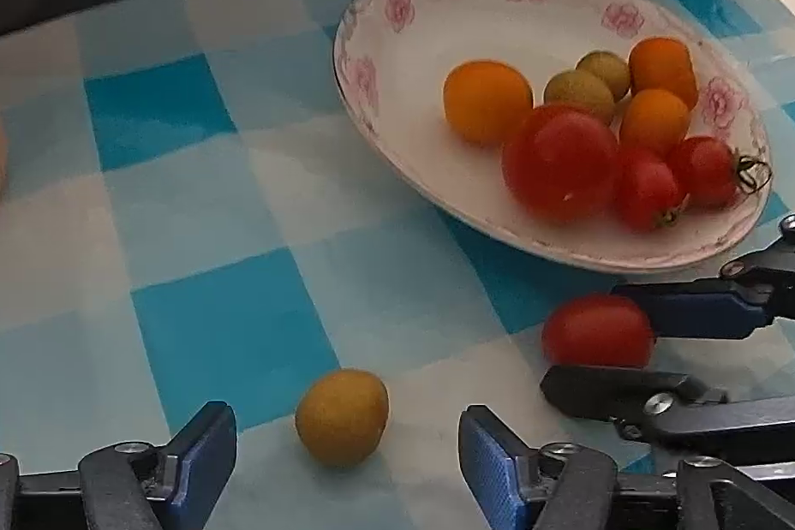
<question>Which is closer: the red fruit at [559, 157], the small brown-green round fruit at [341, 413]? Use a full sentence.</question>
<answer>The nearer to the camera, of the red fruit at [559, 157] and the small brown-green round fruit at [341, 413], is the small brown-green round fruit.</answer>
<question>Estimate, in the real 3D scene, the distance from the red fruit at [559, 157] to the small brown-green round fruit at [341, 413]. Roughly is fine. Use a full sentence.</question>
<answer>The red fruit at [559, 157] and the small brown-green round fruit at [341, 413] are 11 cm apart.</answer>
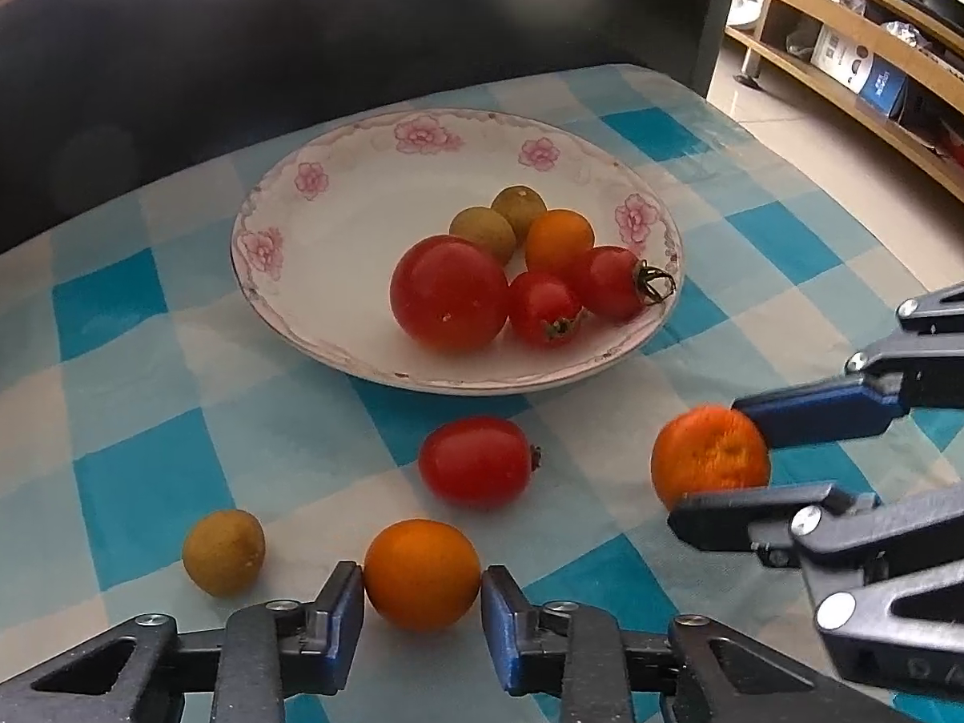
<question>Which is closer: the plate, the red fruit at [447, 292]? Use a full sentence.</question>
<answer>The nearer to the camera, of the plate and the red fruit at [447, 292], is the red fruit.</answer>
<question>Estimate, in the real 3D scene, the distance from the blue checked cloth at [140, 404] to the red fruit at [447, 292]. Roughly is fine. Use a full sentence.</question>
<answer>The blue checked cloth at [140, 404] and the red fruit at [447, 292] are 13 cm apart.</answer>
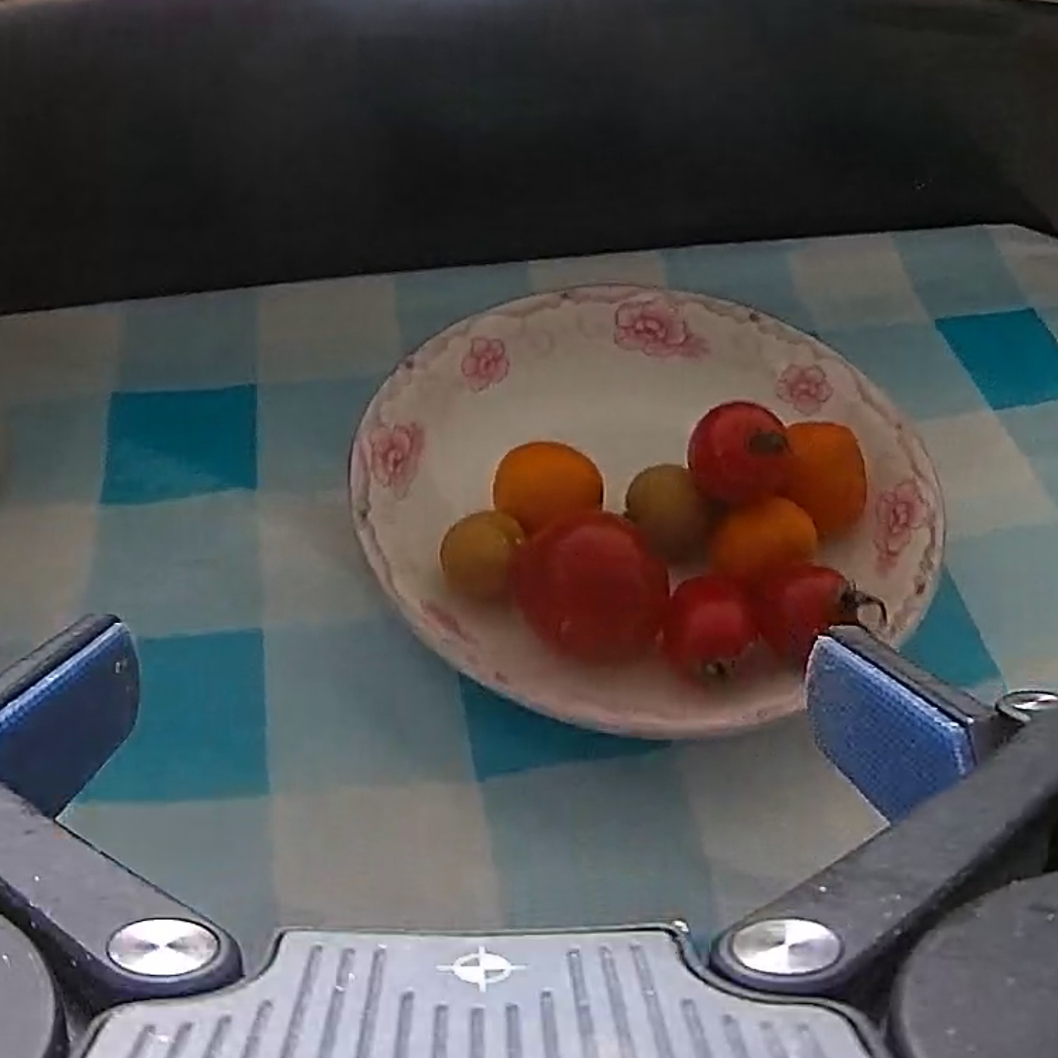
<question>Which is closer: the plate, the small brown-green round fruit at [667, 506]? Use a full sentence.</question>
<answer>The nearer to the camera, of the plate and the small brown-green round fruit at [667, 506], is the small brown-green round fruit.</answer>
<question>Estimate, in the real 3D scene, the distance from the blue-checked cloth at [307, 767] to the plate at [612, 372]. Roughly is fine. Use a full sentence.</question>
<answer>The blue-checked cloth at [307, 767] and the plate at [612, 372] are 18 cm apart.</answer>
